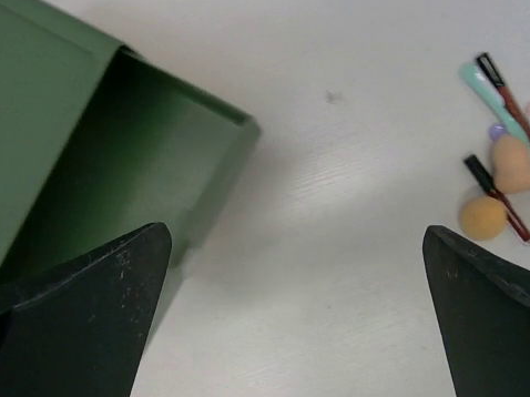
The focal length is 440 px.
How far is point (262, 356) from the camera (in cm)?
43.0
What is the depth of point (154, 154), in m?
0.289
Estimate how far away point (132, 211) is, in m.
0.289
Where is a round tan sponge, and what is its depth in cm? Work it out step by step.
Pixel: (483, 214)
Endpoints: (482, 196), (482, 240)
Apparent size = 240 - 196 = 44 px
Physical size ~ 4.1 cm
Distance = focal length * physical size / apparent size = 440 * 4.1 / 44 = 41.0 cm
